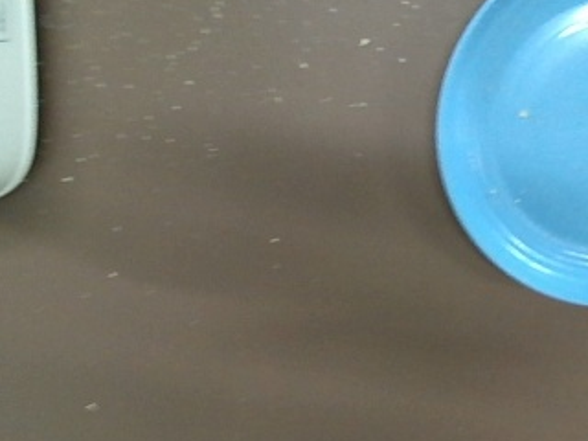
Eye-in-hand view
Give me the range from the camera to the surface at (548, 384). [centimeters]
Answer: It's roughly 42.8 centimeters from the lens.
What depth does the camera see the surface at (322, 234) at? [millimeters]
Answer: It's 434 millimeters away.
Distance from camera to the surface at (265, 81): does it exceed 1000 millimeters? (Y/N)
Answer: N
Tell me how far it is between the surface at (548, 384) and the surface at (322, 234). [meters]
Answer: That's roughly 0.172 meters.
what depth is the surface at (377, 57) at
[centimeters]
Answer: Roughly 40.0 centimeters.
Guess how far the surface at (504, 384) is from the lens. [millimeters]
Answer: Looks like 435 millimeters.
